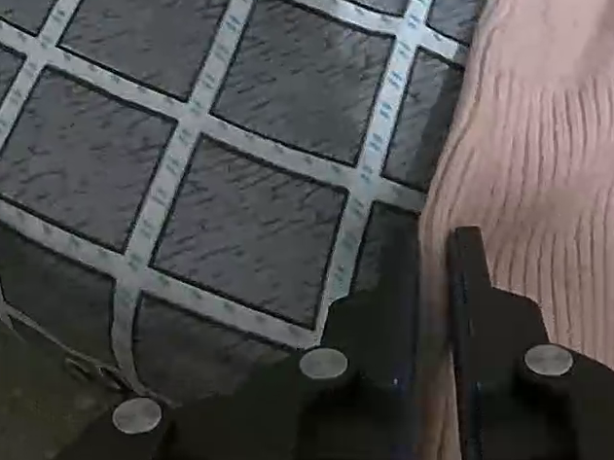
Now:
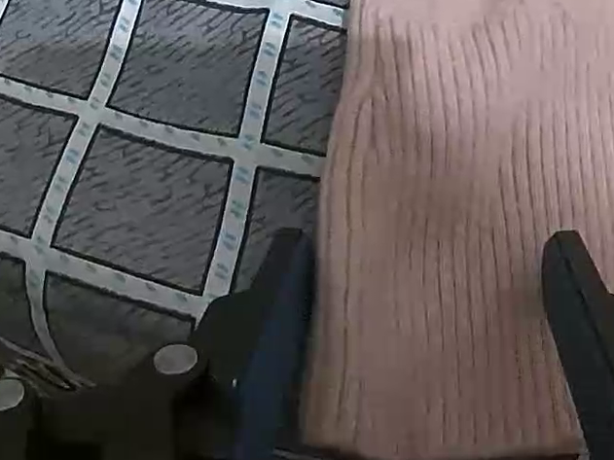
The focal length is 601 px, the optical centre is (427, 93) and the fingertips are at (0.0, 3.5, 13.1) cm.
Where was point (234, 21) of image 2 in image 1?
[356, 42]
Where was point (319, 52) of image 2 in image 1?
[441, 89]
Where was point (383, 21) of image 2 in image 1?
[504, 70]
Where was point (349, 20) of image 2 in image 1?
[470, 61]
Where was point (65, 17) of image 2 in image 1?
[164, 4]
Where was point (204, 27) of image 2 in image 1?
[324, 43]
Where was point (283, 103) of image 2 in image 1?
[405, 138]
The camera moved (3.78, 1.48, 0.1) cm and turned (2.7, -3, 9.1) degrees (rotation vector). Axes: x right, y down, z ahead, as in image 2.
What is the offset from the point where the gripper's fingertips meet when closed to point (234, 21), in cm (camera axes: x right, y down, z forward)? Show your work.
Same point in image 1: (356, 42)
Lens distortion: small
Corrected for the turn = (356, 42) rotated by (-2.7, 3, -9.1) degrees = (383, 80)
Parallax in x = 383 - 234 = 149 px
Pixels from centre = 383 - 427 = -44 px
Depth = (focal length * move right - pixels from centre * move ahead) / parallax = (601 * 3.78 - (-44) * 0.1) / 149 = (2271.78 - (-4.4)) / 149 = 2276.18 / 149 = 15.3 cm
Right of the camera ~ -5.1 cm
Down from the camera ~ -1.9 cm
From the fingertips = (right, down, depth) - fingertips = (-5.1, -1.9, 15.3) - (0.0, 3.5, 13.1) = (-5.1, -5.4, 2.2) cm
Would closing now pinch that exact spot? no
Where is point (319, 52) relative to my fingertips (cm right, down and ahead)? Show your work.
Same point in image 1: (441, 89)
Lens distortion: small
Corrected for the turn = (441, 89) rotated by (-2.7, 3, -9.1) degrees = (474, 113)
Parallax in x = 474 - 319 = 155 px
Pixels from centre = 474 - 427 = 47 px
Depth = (focal length * move right - pixels from centre * move ahead) / parallax = (601 * 3.78 - 47 * 0.1) / 155 = (2271.78 - 4.7) / 155 = 2267.08 / 155 = 14.6 cm
Right of the camera = (x - centre x) * depth / focal length = (319 - 427) * 14.6 / 601 = -2.6 cm
Down from the camera = (y - centre y) * depth / focal length = (52 - 93) * 14.6 / 601 = -1.0 cm
From the fingertips = (right, down, depth) - fingertips = (-2.6, -1.0, 14.6) - (0.0, 3.5, 13.1) = (-2.6, -4.5, 1.5) cm
Would closing now pinch that exact spot? no
